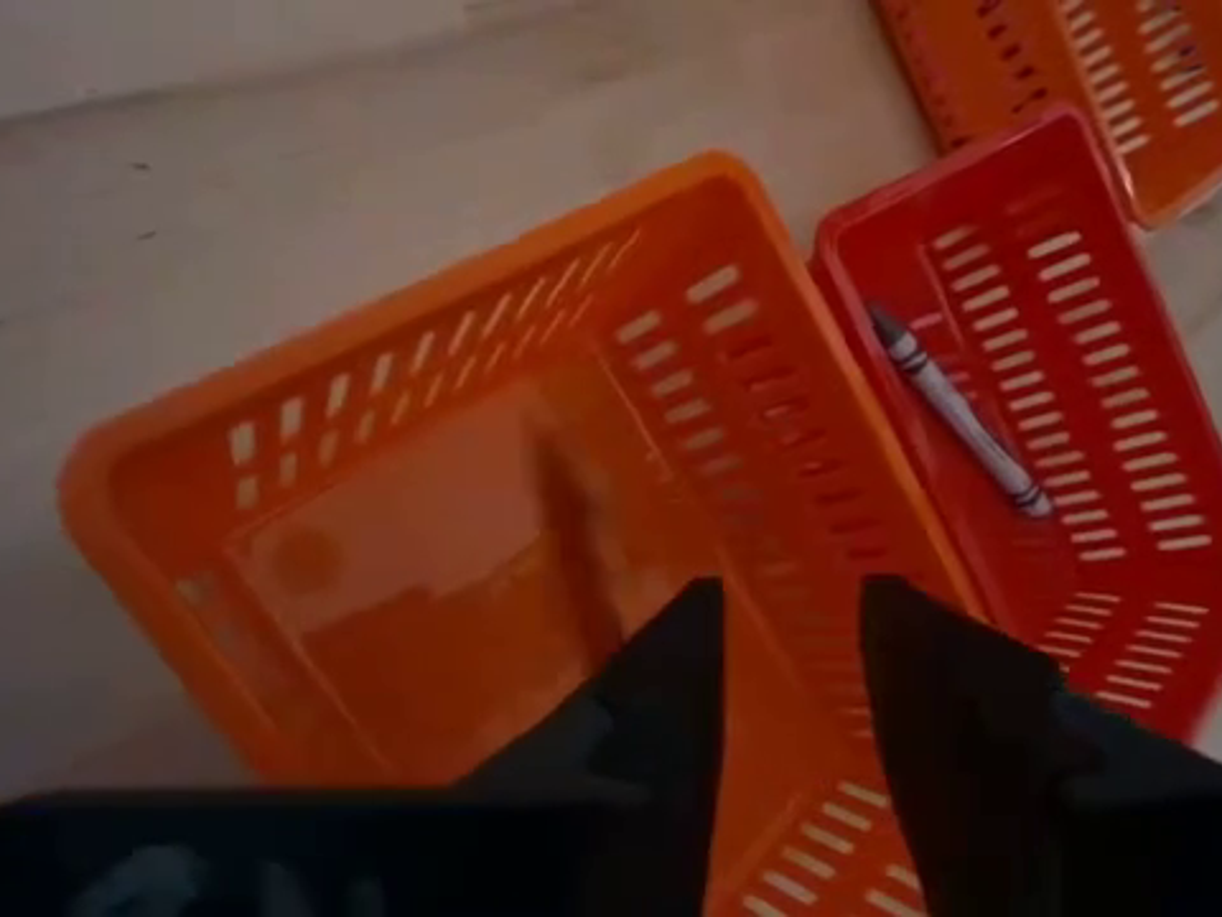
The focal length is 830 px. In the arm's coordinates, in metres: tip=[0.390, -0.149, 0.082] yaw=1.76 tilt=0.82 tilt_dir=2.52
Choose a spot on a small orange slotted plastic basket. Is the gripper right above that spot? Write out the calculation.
Small orange slotted plastic basket: at (306, 520)
Where the gripper would land: (537, 613)
Offset right in the picture ≈ -0.046 m
Offset up in the picture ≈ 0.017 m
Picture right, in the arm's axes = (cos(yaw), sin(yaw)) = (cos(1.76), sin(1.76)) = (-0.188, 0.982)
Picture up, in the arm's axes = (-sin(yaw), cos(yaw)) = (-0.982, -0.188)
Move = offset right × picture right + offset up × picture up = -0.046 × (-0.188, 0.982) + 0.017 × (-0.982, -0.188) = (-0.008, -0.048) m
Goal = tip + move = (0.390, -0.149) + (-0.008, -0.048) = (0.382, -0.197) m
Length of the move = √((-0.008)² + (-0.048)²) = 0.049 m
Lined up (within 0.02 m)? 0.049 ≥ 0.02, so no
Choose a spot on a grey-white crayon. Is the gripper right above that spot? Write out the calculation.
Grey-white crayon: at (912, 360)
Where the gripper would land: (537, 613)
Offset right in the picture ≈ 0.102 m
Offset up in the picture ≈ 0.071 m
Picture right, in the arm's axes = (cos(yaw), sin(yaw)) = (cos(1.76), sin(1.76)) = (-0.188, 0.982)
Picture up, in the arm's axes = (-sin(yaw), cos(yaw)) = (-0.982, -0.188)
Move = offset right × picture right + offset up × picture up = 0.102 × (-0.188, 0.982) + 0.071 × (-0.982, -0.188) = (-0.089, 0.087) m
Goal = tip + move = (0.390, -0.149) + (-0.089, 0.087) = (0.301, -0.062) m
Length of the move = √((-0.089)² + 0.087²) = 0.124 m
Lined up (within 0.02 m)? 0.124 ≥ 0.02, so no
